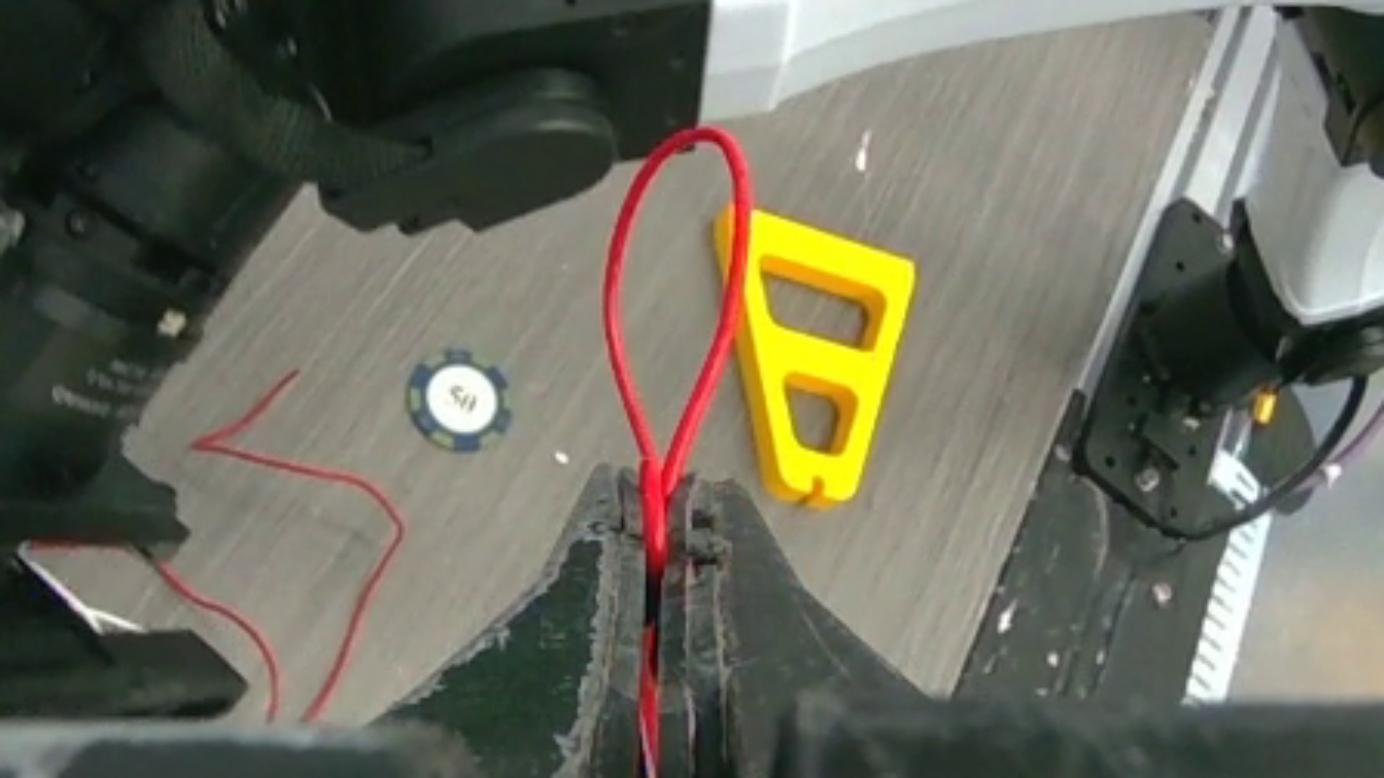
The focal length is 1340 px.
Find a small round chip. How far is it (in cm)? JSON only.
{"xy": [455, 390], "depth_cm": 50.4}
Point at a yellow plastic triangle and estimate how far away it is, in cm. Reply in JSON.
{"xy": [792, 359], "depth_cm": 56.6}
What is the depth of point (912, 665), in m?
0.552
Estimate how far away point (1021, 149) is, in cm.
71.0
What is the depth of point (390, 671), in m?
0.455
